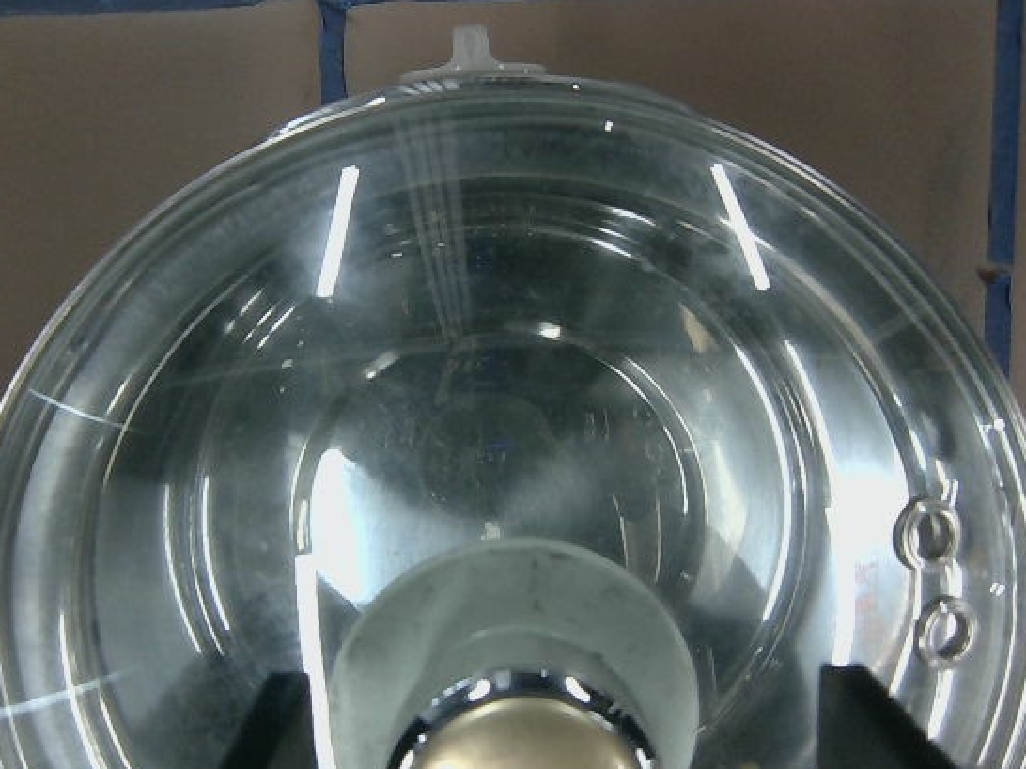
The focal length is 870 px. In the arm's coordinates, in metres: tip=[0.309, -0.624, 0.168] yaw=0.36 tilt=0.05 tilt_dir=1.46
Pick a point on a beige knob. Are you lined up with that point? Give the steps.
Beige knob: at (523, 760)
Where the gripper would land: (560, 689)
Gap right in the picture ~ -0.007 m
Gap up in the picture ~ 0.001 m
Picture right, in the arm's axes = (cos(yaw), sin(yaw)) = (cos(0.36), sin(0.36)) = (0.936, 0.352)
Picture up, in the arm's axes = (-sin(yaw), cos(yaw)) = (-0.352, 0.936)
Move = gap right * picture right + gap up * picture up = -0.007 * (0.936, 0.352) + 0.001 * (-0.352, 0.936) = (-0.007, -0.002) m
Goal = tip + move = (0.309, -0.624) + (-0.007, -0.002) = (0.302, -0.626) m
Distance to move = sqrt((-0.007)**2 + (-0.002)**2) = 0.007 m
Lined up (within 0.02 m)? 0.007 < 0.02, so yes
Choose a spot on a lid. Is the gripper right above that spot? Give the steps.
Lid: at (786, 448)
Where the gripper would land: (560, 689)
Gap right in the picture ~ 0.069 m
Gap up in the picture ~ 0.032 m
Picture right, in the arm's axes = (cos(yaw), sin(yaw)) = (cos(0.36), sin(0.36)) = (0.936, 0.352)
Picture up, in the arm's axes = (-sin(yaw), cos(yaw)) = (-0.352, 0.936)
Move = gap right * picture right + gap up * picture up = 0.069 * (0.936, 0.352) + 0.032 * (-0.352, 0.936) = (0.053, 0.054) m
Goal = tip + move = (0.309, -0.624) + (0.053, 0.054) = (0.362, -0.570) m
Distance to move = sqrt(0.053**2 + 0.054**2) = 0.076 m
Lined up (within 0.02 m)? 0.076 >= 0.02, so no
